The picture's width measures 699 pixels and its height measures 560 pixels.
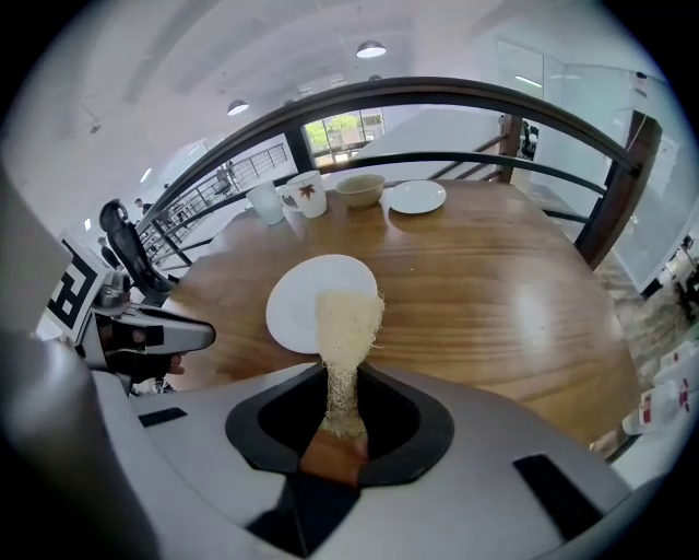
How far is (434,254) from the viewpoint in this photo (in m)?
0.231

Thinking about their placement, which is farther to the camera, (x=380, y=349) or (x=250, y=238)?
(x=250, y=238)

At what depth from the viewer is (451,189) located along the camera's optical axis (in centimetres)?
34.5

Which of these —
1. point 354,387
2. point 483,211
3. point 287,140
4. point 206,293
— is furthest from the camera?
point 287,140

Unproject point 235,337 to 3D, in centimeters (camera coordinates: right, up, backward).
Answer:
(-16.7, -8.2, -21.7)

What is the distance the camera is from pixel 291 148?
448mm

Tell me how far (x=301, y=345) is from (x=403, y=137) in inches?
78.91

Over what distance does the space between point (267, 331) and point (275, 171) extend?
4.687 m

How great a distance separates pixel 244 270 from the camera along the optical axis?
0.316 metres

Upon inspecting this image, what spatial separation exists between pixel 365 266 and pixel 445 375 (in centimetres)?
16.4

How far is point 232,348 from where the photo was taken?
20.6 cm

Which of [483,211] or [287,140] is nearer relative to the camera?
[483,211]

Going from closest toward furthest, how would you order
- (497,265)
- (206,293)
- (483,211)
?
1. (497,265)
2. (483,211)
3. (206,293)

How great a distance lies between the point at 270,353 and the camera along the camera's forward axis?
0.624 ft

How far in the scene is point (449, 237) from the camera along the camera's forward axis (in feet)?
0.805

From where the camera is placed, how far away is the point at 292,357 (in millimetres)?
182

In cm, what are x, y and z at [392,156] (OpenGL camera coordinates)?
(14.6, 40.0, -44.0)

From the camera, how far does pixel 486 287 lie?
0.585 feet

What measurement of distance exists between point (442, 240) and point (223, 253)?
526 mm

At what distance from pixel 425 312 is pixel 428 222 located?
18.7 cm

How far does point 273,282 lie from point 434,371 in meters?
0.263

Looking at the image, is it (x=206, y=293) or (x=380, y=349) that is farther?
(x=206, y=293)

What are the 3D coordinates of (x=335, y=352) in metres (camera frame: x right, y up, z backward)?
(-0.006, -0.043, -0.098)
